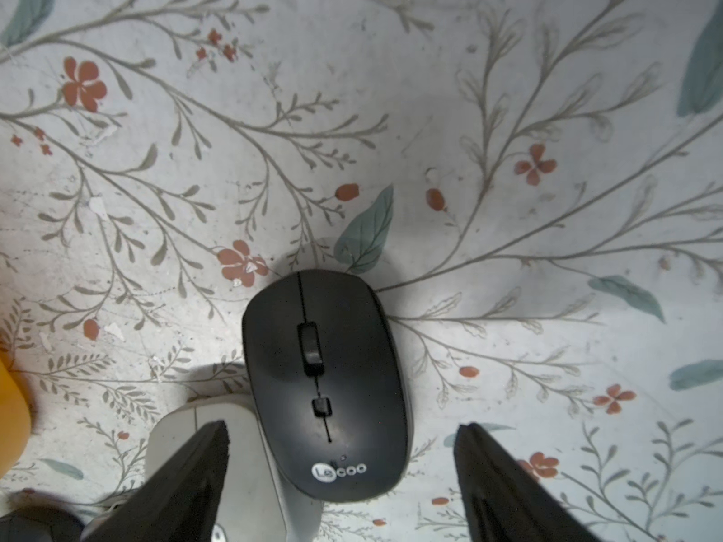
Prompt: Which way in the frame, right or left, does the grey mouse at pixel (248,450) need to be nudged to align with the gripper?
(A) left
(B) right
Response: (B)

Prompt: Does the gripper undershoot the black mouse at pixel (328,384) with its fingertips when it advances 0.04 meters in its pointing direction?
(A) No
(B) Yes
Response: (A)

